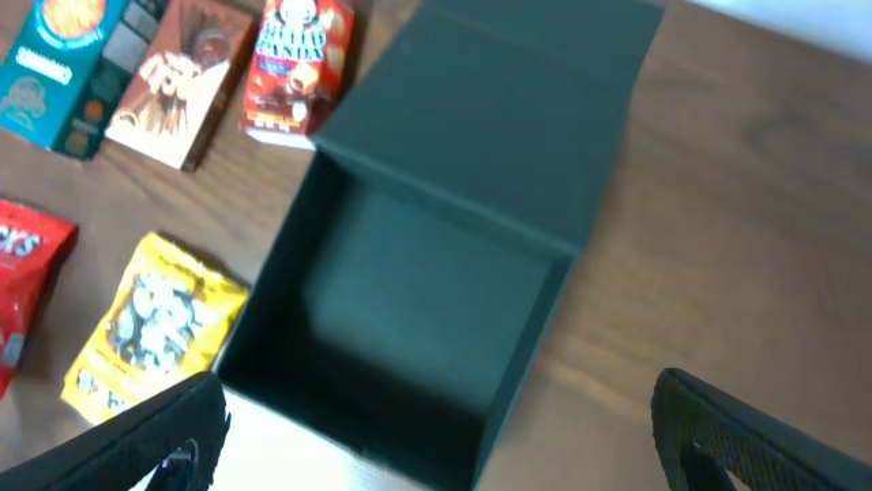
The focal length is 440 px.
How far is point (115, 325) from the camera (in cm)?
37.2
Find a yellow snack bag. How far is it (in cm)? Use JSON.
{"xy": [153, 345], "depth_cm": 36.4}
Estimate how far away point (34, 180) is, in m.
0.413
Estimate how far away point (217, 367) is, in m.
0.299
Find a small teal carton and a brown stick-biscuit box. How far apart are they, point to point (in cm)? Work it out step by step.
Small teal carton: pixel (74, 56), depth ~ 37.3 cm
Brown stick-biscuit box: pixel (170, 109), depth ~ 38.1 cm
Difference in the image plane ~ 9.0 cm
Depth difference = 38.1 - 37.3 = 0.8 cm
Total distance = sqrt(difference in the image plane**2 + depth difference**2) = sqrt(9.0**2 + 0.8**2) = 9.0 cm
